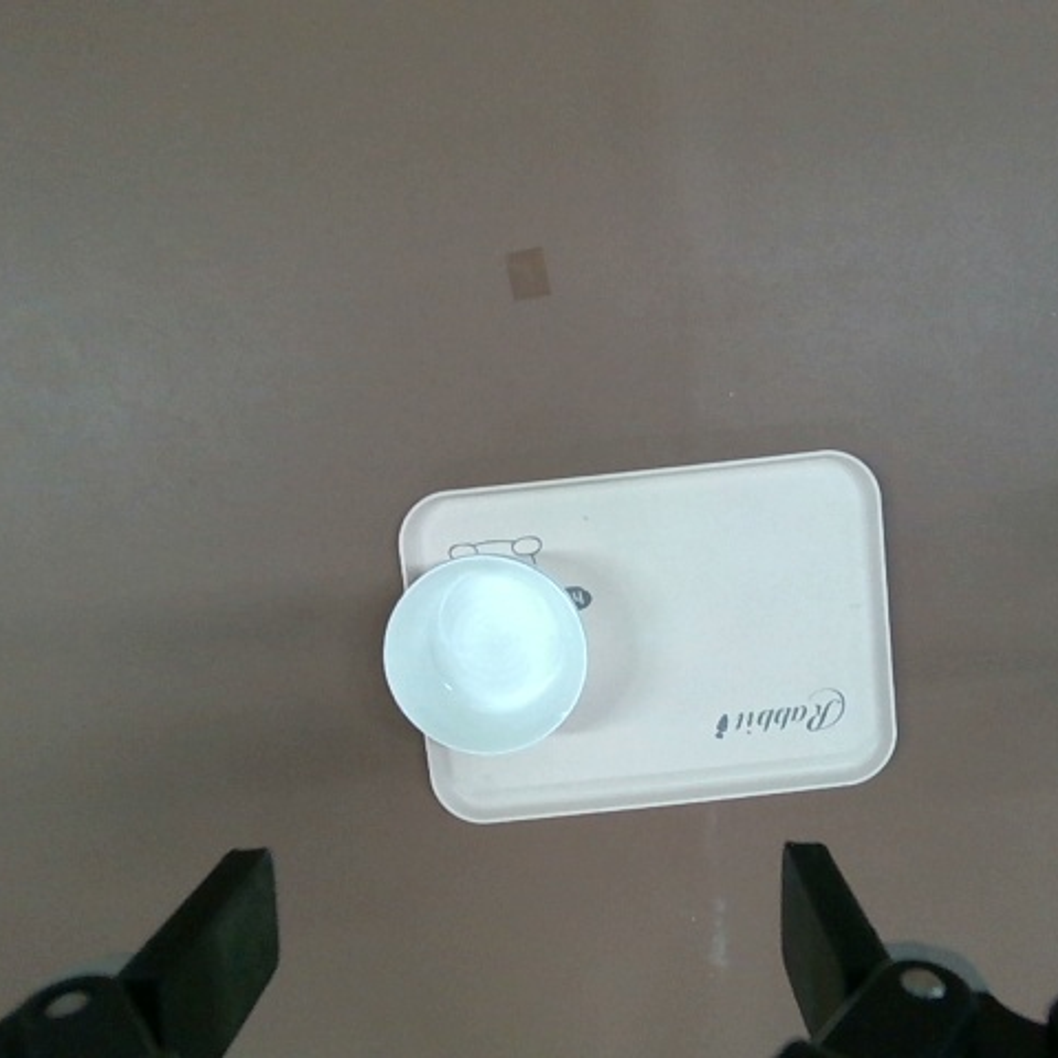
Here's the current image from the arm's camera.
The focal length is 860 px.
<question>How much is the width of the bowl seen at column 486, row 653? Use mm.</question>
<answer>118 mm</answer>
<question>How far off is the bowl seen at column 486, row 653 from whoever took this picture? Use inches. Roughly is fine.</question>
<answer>21 in</answer>
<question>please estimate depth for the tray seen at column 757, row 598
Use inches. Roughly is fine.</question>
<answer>22 in</answer>
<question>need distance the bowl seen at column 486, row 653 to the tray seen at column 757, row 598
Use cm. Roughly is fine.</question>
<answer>18 cm</answer>
